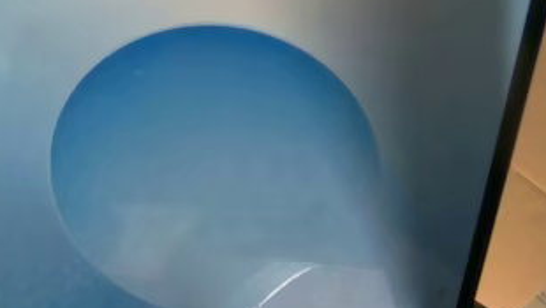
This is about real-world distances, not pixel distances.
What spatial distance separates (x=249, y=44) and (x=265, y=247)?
1.27 inches

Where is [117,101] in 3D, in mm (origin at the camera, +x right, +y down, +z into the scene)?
(-21, -7, 77)

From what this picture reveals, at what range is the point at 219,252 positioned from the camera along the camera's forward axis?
0.292 feet

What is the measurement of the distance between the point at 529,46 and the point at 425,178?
0.86 inches

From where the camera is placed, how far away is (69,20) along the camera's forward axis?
0.232 ft

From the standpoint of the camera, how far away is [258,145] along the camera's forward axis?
3.20 inches

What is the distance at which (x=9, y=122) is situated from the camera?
0.076m

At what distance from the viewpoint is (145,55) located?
0.242ft

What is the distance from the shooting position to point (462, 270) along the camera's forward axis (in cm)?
8.8

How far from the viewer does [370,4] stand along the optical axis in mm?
71

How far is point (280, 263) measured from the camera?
9.0 centimetres

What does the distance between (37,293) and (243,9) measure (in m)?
0.054

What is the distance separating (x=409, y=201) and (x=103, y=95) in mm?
46

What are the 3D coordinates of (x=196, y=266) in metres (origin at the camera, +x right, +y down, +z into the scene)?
(-0.012, 0.018, 0.089)

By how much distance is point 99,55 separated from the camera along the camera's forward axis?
7.3cm

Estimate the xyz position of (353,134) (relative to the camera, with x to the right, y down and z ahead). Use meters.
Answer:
(0.011, -0.003, 0.080)

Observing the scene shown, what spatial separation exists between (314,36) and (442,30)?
0.016m

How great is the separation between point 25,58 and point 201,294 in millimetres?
45
